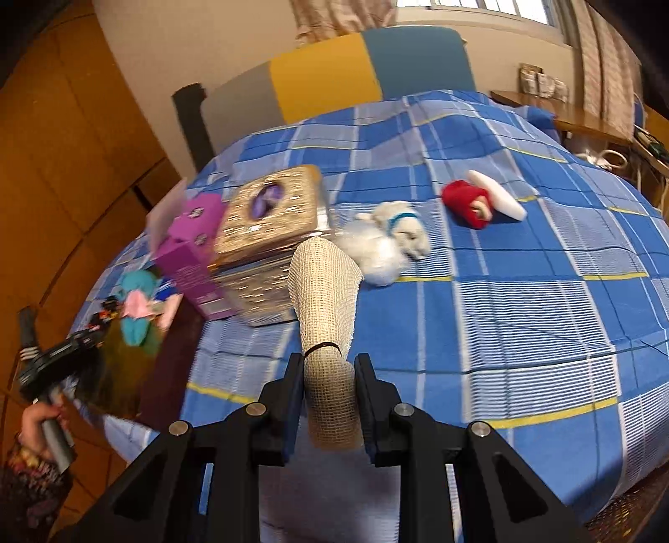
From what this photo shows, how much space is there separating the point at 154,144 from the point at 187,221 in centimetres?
150.2

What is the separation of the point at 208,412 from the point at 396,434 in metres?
0.232

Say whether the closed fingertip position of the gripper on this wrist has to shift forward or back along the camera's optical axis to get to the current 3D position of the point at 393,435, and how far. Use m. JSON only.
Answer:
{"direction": "back", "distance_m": 0.061}

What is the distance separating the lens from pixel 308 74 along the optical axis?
704 millimetres

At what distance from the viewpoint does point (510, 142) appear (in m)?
0.361

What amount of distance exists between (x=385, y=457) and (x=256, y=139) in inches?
33.82

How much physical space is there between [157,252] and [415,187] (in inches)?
15.19

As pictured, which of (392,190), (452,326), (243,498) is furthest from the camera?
(392,190)

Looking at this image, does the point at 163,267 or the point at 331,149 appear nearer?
the point at 163,267

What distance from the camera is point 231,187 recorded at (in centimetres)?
62.8

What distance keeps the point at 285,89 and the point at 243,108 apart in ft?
0.654

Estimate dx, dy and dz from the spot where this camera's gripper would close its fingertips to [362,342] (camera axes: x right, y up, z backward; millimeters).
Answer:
(31, -12, -108)

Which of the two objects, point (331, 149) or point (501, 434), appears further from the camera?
point (331, 149)

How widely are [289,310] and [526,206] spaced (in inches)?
14.64

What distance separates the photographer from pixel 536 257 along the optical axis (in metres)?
0.235

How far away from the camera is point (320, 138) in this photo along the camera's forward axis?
2.088ft

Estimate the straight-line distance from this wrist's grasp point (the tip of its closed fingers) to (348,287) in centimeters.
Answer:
4.3

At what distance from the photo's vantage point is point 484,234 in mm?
283

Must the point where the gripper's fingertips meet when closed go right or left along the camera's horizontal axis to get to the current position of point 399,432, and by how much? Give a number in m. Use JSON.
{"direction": "right", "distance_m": 0.021}

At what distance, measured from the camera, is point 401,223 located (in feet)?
0.875

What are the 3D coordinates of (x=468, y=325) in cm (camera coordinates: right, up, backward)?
(13.2, -3.2, -21.5)

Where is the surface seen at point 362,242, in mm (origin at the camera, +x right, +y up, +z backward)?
(36, 52, -267)

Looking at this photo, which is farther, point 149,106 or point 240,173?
point 149,106

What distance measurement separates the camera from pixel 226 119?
2.841 ft

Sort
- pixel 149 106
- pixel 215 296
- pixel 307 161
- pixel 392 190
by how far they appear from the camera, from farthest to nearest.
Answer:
pixel 149 106, pixel 307 161, pixel 392 190, pixel 215 296

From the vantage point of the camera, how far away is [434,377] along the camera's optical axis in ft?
0.637

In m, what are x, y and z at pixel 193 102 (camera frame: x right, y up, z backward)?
(-0.660, 0.928, -0.869)
